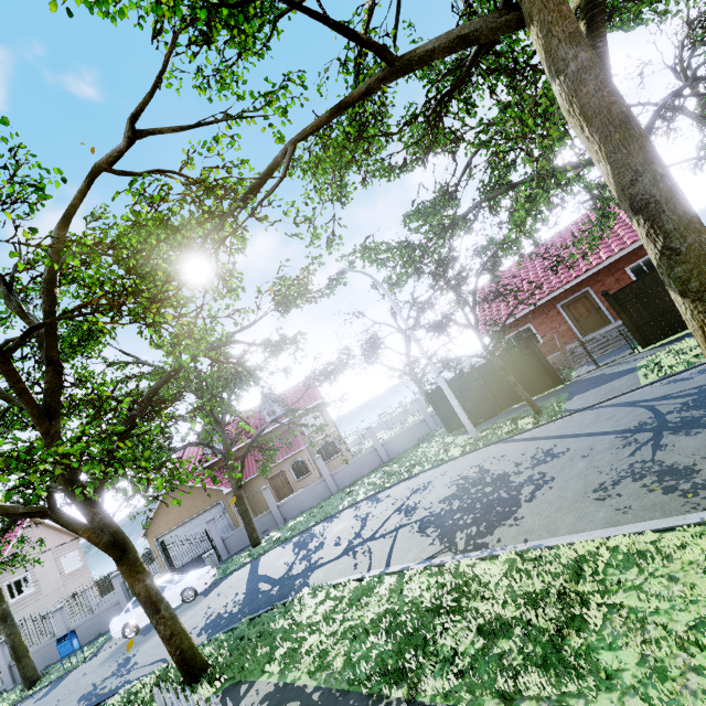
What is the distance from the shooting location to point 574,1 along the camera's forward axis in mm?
4422

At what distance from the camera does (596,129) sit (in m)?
3.54

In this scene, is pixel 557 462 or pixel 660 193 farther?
pixel 557 462

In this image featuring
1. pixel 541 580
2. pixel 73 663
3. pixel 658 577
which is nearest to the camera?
pixel 658 577

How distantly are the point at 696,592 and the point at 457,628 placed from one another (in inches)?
109

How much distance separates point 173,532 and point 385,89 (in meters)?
28.6

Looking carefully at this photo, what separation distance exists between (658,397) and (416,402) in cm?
1469

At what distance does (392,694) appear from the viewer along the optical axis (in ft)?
14.4

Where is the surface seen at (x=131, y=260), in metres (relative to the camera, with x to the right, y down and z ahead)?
(-4.91, -2.05, 7.84)

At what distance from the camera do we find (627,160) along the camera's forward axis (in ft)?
11.2

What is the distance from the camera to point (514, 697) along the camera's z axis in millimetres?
3510

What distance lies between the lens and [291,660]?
21.1 ft

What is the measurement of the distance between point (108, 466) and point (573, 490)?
8.47m

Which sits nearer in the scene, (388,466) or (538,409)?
(538,409)

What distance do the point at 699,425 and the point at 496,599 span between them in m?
5.16

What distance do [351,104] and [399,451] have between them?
19.6m

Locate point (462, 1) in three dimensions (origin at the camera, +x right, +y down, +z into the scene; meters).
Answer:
(3.29, -10.54, 10.59)

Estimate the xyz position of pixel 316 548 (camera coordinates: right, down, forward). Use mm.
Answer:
(-1342, 7111, 12820)

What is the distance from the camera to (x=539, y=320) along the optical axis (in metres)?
20.2

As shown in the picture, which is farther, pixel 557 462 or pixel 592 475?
pixel 557 462

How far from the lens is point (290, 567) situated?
12.4 metres

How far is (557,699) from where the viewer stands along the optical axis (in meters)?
3.29

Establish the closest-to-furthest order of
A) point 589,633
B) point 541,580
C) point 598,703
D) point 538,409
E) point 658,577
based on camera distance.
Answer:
1. point 598,703
2. point 589,633
3. point 658,577
4. point 541,580
5. point 538,409
